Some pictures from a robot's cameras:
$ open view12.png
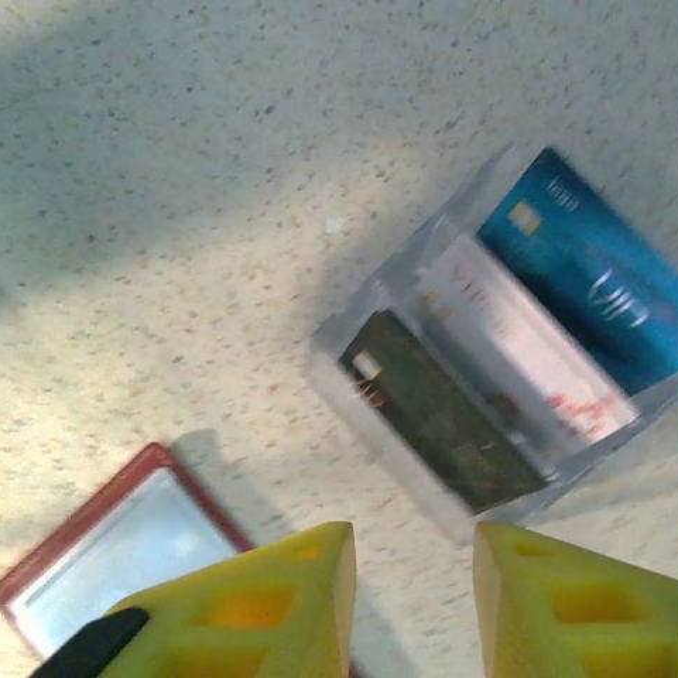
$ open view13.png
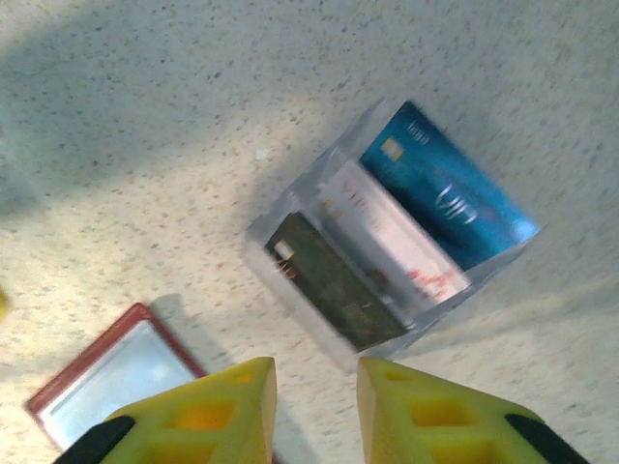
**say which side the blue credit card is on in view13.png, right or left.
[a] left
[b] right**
[b] right

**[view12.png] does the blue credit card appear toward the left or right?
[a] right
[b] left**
[a] right

